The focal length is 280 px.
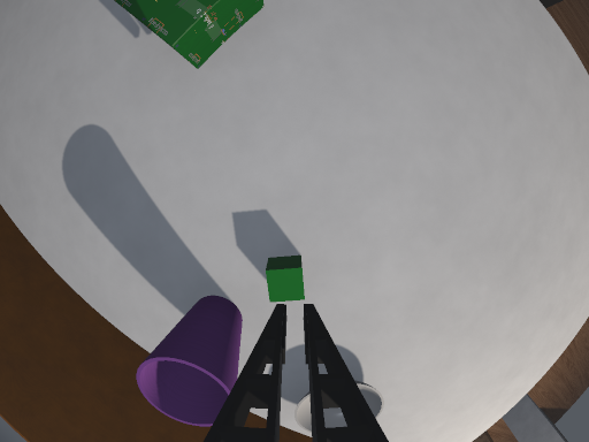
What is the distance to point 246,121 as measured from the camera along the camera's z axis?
234 mm

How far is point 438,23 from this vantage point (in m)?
0.209

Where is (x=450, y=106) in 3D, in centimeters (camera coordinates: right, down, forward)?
(15.4, -11.3, 22.9)

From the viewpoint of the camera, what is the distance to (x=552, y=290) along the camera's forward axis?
0.282 meters

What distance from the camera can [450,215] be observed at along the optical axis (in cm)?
25.4

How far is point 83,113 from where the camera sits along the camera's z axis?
225 mm

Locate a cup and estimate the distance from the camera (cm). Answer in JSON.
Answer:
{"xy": [199, 349], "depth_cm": 17.5}

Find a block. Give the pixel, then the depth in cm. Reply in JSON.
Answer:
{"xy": [284, 279], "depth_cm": 23.4}

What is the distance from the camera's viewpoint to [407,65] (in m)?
0.221

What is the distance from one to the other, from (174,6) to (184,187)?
0.528 ft

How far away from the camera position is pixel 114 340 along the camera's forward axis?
54.7cm

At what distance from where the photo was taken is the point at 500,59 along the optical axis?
21.4 cm

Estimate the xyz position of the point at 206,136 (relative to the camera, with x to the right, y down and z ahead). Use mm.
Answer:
(-80, -77, 236)

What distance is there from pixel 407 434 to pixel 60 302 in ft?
2.622

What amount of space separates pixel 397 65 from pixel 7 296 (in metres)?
0.829

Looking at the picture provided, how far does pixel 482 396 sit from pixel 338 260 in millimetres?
378

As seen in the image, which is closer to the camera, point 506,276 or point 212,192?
point 212,192

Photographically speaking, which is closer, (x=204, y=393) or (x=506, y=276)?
(x=204, y=393)
